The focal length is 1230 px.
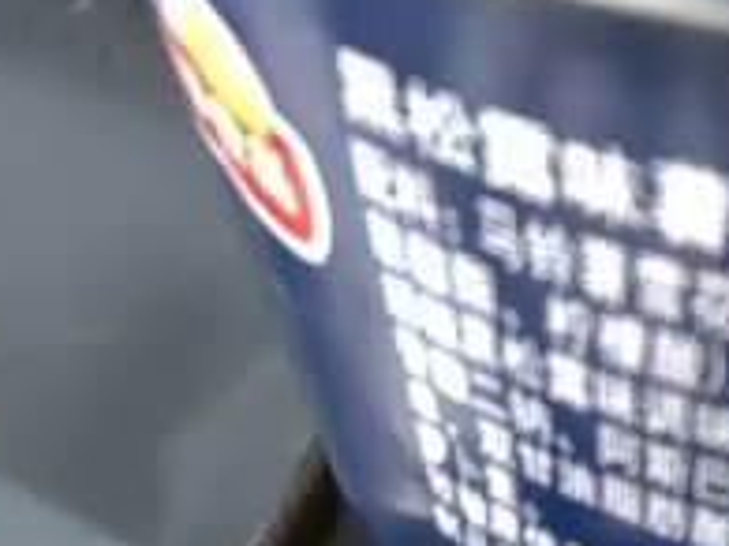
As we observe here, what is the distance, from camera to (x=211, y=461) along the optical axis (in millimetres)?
407

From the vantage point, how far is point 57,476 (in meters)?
0.42

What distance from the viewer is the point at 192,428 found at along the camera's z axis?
1.377 feet

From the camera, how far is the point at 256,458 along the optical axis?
1.327ft

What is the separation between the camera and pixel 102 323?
1.530 feet

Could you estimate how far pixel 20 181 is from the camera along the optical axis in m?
0.54
